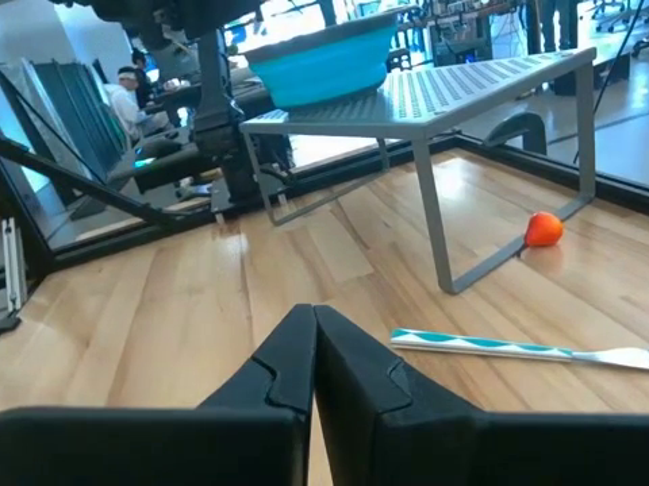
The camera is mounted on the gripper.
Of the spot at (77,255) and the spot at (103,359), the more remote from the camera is the spot at (77,255).
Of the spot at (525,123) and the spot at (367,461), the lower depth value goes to the spot at (367,461).
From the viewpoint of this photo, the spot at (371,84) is 20.1 in away.
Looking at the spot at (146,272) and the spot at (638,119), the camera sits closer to the spot at (146,272).
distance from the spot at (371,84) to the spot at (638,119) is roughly 134.1 in
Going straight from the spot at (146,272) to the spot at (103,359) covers 7.8 in.
